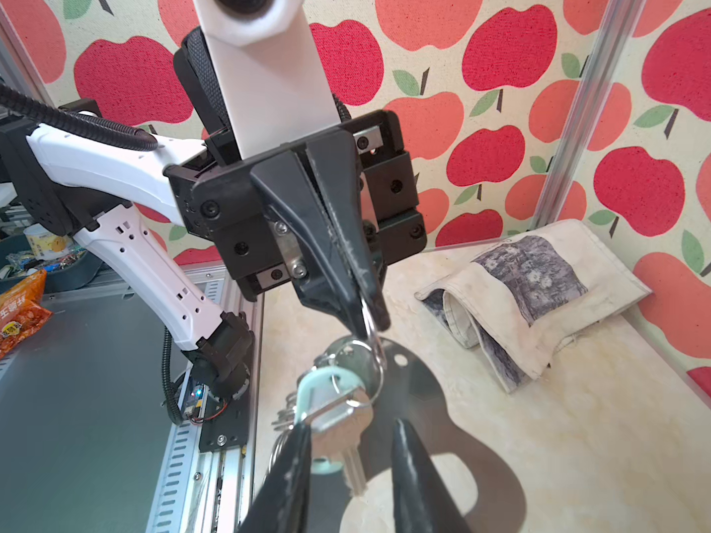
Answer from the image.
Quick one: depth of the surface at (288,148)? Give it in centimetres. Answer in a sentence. The estimated depth of the surface at (288,148) from the camera is 13.3 cm.
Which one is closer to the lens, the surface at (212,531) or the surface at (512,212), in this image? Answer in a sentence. Of the surface at (512,212) and the surface at (212,531), the one nearer the lens is the surface at (212,531).
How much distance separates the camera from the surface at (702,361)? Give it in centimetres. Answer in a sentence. The range from the camera to the surface at (702,361) is 57.6 cm.
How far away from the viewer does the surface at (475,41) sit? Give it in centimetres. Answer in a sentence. The distance between the lens and the surface at (475,41) is 59.3 cm.
